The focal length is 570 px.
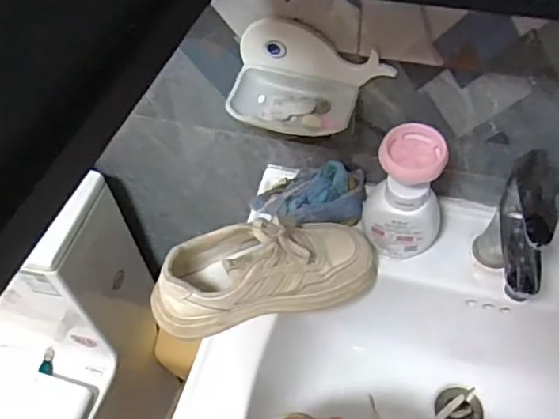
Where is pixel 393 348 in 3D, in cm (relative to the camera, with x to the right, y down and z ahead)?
(14.8, 18.1, 74.6)

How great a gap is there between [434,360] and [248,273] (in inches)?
12.37

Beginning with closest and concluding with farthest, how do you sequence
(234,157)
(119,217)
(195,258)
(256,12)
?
(256,12), (195,258), (234,157), (119,217)

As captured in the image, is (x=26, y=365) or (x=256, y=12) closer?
(x=256, y=12)

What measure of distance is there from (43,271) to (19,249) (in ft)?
1.622

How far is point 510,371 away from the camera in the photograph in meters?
0.691

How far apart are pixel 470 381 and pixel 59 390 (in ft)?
2.014

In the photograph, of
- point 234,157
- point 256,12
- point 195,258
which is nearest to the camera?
point 256,12

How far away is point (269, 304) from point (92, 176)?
1.072 feet

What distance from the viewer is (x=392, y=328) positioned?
75.3 centimetres

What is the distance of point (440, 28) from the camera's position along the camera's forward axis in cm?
52.1

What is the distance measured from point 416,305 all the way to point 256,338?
24.0 centimetres

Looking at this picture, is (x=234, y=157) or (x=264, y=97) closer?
(x=264, y=97)

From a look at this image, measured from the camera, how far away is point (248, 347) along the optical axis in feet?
2.002

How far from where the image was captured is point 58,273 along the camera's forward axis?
729mm

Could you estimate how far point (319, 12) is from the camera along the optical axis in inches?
32.15

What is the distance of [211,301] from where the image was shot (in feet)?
1.862

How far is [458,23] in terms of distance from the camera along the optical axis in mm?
510

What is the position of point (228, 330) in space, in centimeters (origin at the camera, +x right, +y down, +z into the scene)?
(-5.5, 13.1, 61.9)

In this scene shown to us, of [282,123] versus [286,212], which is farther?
[286,212]

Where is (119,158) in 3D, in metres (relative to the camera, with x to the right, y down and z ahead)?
(-0.228, -0.073, 0.821)

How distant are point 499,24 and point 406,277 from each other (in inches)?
13.79

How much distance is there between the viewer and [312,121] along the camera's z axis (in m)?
0.577
